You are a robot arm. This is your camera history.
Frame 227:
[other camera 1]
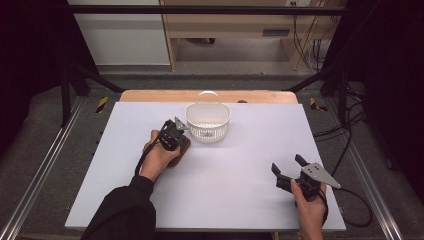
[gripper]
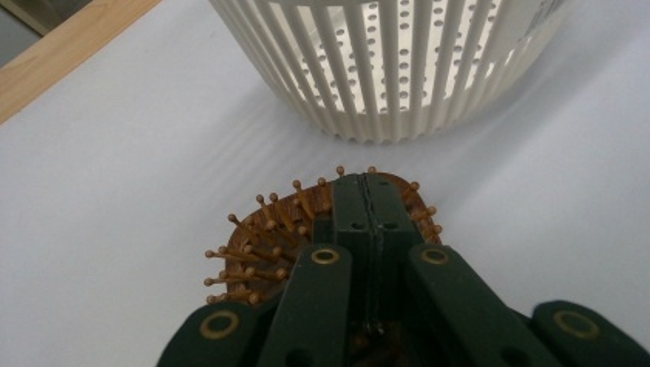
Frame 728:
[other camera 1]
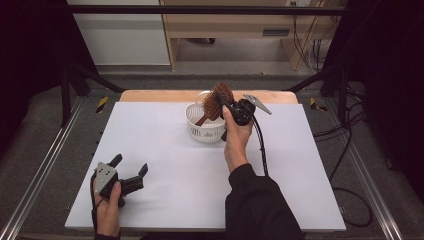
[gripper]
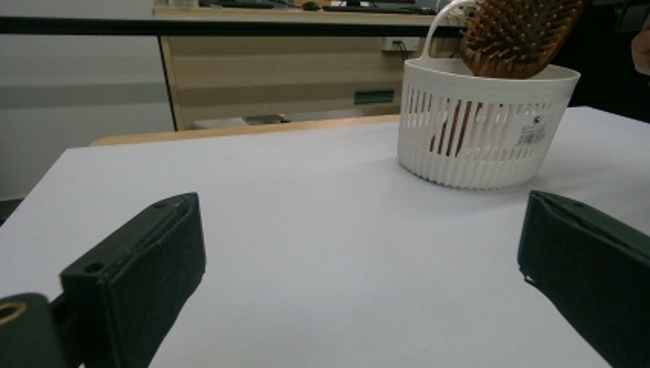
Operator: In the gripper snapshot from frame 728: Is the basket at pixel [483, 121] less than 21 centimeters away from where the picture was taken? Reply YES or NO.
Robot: NO
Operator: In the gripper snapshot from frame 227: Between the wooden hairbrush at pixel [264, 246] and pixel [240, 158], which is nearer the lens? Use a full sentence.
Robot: In the depth comparison of pixel [240, 158] and the wooden hairbrush at pixel [264, 246], the closer one is the wooden hairbrush at pixel [264, 246].
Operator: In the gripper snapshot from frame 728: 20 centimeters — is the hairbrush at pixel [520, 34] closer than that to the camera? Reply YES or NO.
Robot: NO
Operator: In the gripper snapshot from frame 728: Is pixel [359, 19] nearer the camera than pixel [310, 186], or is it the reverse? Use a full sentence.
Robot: Of pixel [359, 19] and pixel [310, 186], the shallower in depth is pixel [310, 186].
